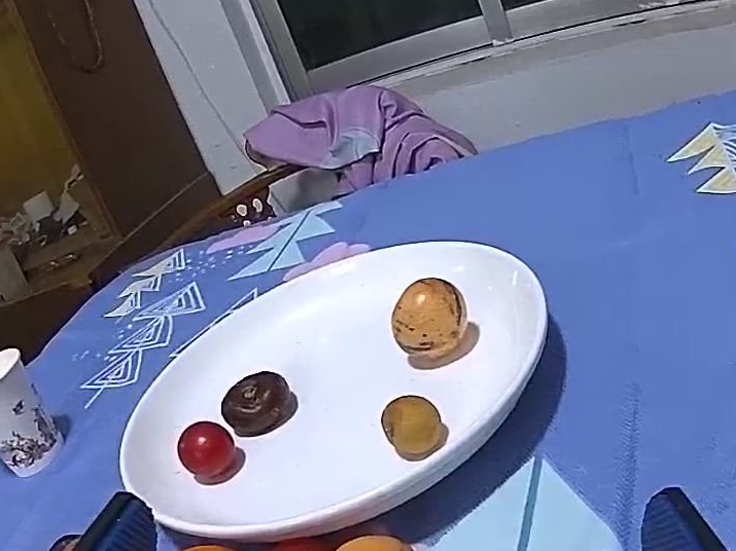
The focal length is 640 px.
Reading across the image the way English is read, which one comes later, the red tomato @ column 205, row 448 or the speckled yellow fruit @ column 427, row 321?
the speckled yellow fruit

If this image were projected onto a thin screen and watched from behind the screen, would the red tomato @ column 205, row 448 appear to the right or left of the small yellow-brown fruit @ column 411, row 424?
right

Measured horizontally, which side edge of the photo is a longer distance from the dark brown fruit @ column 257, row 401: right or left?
right

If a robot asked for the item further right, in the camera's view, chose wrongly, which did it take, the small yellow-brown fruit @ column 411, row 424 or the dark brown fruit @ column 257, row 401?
the dark brown fruit

